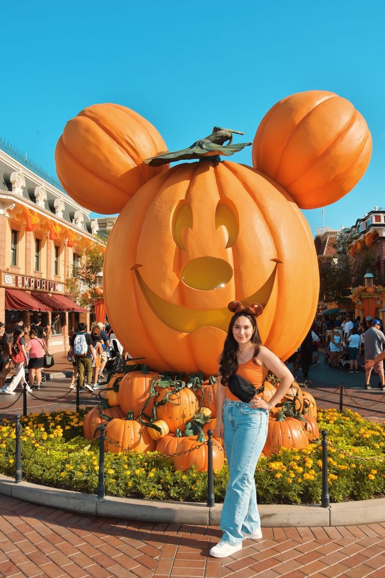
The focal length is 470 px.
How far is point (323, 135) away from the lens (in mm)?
4801

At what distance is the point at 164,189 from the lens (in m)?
4.86

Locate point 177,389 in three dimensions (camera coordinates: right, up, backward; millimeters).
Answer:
(-149, -1004, -4664)

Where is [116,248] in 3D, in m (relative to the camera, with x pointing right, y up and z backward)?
(-0.82, 0.44, -5.05)

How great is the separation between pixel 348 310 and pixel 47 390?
30807 millimetres

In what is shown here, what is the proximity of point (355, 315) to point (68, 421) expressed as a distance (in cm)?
3211

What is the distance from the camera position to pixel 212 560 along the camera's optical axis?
3068 mm

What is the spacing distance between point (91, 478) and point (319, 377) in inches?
381

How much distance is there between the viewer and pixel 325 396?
9.43 meters

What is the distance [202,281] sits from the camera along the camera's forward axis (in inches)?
190

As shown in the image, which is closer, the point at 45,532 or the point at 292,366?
the point at 45,532

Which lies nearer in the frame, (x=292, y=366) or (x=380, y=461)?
(x=380, y=461)

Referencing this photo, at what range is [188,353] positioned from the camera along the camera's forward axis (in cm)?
487

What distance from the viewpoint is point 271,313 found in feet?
15.7

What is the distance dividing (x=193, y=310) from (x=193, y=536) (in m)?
2.10

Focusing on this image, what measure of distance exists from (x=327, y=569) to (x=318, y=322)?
33.9m

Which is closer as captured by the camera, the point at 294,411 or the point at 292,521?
the point at 292,521

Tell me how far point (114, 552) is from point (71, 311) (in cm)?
2405

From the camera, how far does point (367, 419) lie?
282 inches

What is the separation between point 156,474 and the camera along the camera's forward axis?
4.01 metres

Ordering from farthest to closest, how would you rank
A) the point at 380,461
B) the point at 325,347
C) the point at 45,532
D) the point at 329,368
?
the point at 325,347, the point at 329,368, the point at 380,461, the point at 45,532

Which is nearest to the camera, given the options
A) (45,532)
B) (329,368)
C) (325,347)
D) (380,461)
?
(45,532)

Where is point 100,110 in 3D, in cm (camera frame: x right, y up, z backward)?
(-104, 200, -525)
